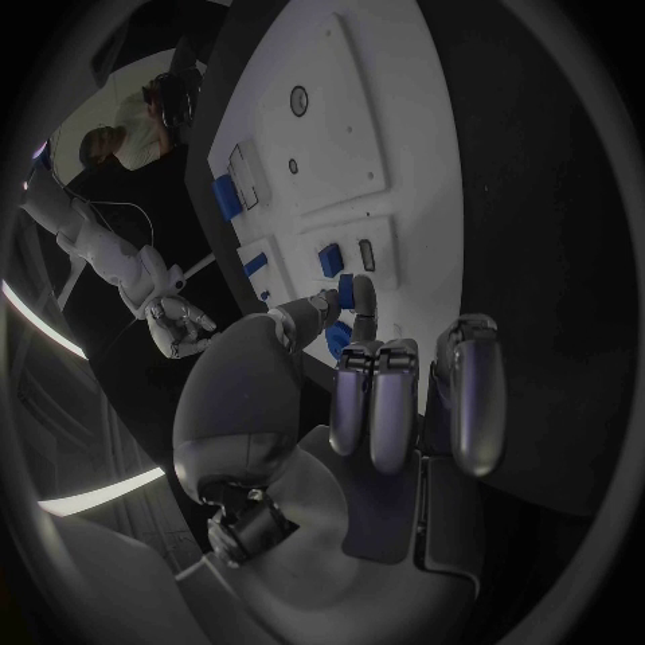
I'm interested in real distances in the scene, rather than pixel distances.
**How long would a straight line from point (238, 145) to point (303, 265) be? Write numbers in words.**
one hundred fifty-two millimetres

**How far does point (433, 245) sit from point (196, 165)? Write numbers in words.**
five hundred forty-seven millimetres

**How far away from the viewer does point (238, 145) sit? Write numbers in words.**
one hundred sixty-five millimetres

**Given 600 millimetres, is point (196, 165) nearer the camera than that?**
yes

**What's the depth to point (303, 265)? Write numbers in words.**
two hundred thirty-eight millimetres

